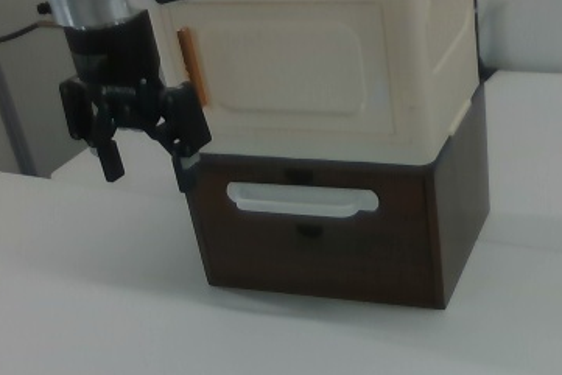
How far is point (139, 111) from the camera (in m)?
0.857
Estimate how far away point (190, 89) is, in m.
0.847
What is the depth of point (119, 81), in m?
0.830
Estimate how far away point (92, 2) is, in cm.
78.8
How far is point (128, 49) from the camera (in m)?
0.821
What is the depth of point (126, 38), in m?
0.817
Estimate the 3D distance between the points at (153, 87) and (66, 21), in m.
0.093
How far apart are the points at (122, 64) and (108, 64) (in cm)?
1.2
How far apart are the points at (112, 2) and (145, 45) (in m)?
0.052
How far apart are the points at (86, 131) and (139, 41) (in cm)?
13.4
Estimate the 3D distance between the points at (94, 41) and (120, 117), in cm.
8.7
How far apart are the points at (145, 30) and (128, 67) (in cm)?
3.7
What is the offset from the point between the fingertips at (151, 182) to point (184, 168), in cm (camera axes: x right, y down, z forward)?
3.9, -0.9, -4.2
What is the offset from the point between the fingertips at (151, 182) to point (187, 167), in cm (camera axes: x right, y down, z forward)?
4.2, -1.0, -4.5
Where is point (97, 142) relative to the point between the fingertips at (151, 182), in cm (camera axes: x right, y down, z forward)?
-5.0, -3.8, -1.1
